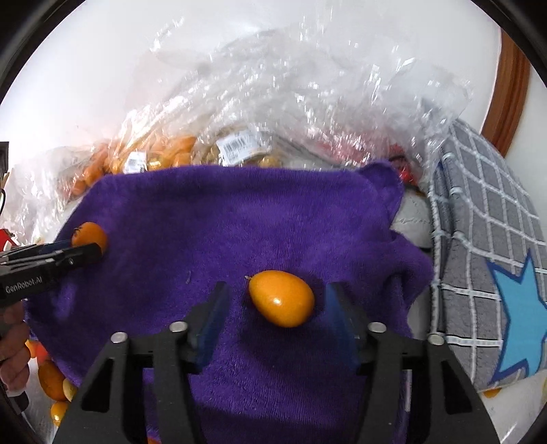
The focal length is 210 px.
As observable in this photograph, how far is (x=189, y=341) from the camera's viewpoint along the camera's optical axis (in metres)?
0.065

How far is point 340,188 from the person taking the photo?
0.170 metres

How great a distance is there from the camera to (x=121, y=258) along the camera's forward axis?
6.36 inches

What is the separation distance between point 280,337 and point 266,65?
27.5cm

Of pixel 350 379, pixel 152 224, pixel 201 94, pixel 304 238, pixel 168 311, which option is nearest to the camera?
pixel 350 379

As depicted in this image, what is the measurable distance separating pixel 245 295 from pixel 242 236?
0.051 m

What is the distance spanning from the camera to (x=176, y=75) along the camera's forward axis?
21.3 centimetres

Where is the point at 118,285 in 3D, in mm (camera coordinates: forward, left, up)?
(144, 140, -47)

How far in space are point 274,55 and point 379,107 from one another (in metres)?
0.139

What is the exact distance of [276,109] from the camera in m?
0.206

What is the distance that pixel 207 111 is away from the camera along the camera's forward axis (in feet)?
0.774

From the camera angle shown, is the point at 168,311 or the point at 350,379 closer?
the point at 350,379

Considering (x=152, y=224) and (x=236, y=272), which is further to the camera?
(x=152, y=224)

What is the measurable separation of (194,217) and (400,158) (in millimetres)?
214

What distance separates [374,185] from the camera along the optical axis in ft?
0.549

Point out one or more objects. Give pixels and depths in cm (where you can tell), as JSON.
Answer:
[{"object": "blue star", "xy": [522, 313]}, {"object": "smooth oval orange fruit", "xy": [280, 298], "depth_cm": 11.1}]

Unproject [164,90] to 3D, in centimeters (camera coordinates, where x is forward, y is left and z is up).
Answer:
(22.5, 16.3, 20.6)

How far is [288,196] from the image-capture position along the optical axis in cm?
18.3
